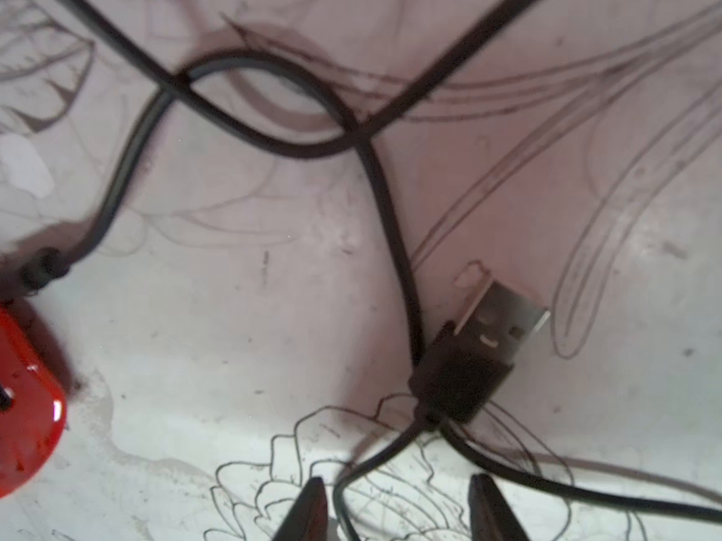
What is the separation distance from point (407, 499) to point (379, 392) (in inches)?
1.42

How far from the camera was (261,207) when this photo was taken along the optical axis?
0.079 metres

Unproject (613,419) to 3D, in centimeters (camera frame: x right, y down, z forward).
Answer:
(5.2, 2.8, 8.2)

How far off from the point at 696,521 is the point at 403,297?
85 millimetres

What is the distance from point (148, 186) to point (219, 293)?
0.024 meters

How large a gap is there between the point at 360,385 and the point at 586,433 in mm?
50

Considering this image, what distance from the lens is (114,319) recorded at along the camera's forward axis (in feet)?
0.341

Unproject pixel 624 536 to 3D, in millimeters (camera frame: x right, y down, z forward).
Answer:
(65, 61, 98)

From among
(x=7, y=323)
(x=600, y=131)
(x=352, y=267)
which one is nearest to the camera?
(x=600, y=131)

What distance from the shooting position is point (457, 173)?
6.7cm

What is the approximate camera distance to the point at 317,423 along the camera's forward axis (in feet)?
0.344

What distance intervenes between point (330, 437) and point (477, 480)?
3.7 cm

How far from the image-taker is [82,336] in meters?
0.110

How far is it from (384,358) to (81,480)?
120mm

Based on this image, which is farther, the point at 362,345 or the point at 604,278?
the point at 362,345

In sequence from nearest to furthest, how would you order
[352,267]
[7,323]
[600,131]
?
[600,131], [352,267], [7,323]

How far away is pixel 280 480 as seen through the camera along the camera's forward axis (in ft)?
0.395

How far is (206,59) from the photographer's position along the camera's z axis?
0.223ft

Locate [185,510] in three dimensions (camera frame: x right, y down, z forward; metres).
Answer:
(-0.055, 0.071, 0.141)

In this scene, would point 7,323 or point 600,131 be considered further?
point 7,323

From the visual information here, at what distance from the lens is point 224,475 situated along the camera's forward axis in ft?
0.412

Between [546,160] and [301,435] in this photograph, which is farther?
[301,435]

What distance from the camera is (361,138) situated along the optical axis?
0.221 ft
